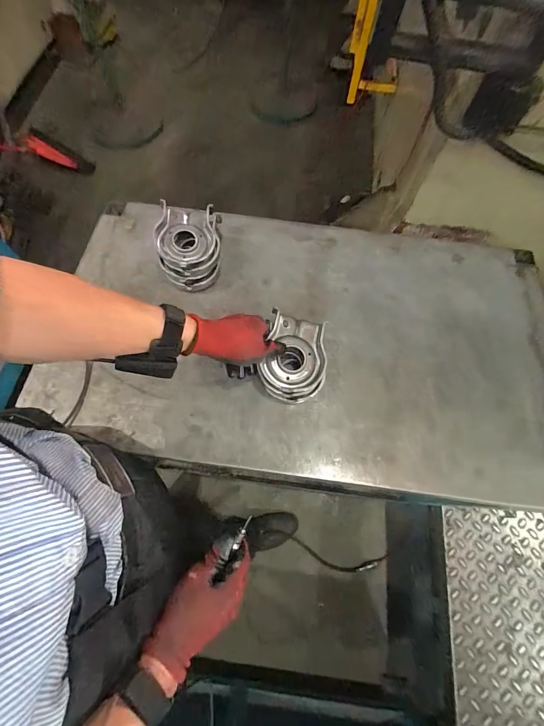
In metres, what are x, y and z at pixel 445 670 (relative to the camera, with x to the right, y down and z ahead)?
(0.483, 0.856, 0.878)

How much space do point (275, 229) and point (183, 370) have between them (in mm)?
355

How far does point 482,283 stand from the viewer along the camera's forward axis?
62.1cm

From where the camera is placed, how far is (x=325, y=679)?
37.78 inches

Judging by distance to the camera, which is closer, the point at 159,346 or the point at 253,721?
the point at 159,346

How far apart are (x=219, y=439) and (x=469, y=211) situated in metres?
0.69

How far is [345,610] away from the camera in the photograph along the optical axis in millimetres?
1023

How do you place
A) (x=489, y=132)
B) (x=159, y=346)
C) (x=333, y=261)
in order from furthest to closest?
(x=333, y=261), (x=489, y=132), (x=159, y=346)

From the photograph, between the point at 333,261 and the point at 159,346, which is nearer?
the point at 159,346

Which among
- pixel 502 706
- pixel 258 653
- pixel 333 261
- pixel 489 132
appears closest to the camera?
pixel 489 132

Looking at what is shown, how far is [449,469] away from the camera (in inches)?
19.46

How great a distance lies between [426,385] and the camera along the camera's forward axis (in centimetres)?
57.3

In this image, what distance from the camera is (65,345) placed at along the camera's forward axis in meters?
0.29

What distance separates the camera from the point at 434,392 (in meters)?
0.57

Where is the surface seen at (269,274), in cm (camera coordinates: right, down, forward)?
(-0.4, -17.3, 61.8)

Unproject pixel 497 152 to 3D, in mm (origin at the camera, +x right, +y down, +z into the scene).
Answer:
(390, -363, 545)

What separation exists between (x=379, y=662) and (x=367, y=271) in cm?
112.5

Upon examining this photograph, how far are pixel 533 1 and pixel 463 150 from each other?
20.0 centimetres

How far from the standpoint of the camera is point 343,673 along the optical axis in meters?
0.96

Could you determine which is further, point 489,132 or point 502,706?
point 502,706

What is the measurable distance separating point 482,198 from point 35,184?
7.028ft

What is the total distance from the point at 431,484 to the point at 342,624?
0.84 metres

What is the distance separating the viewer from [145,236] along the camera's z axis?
24.71 inches
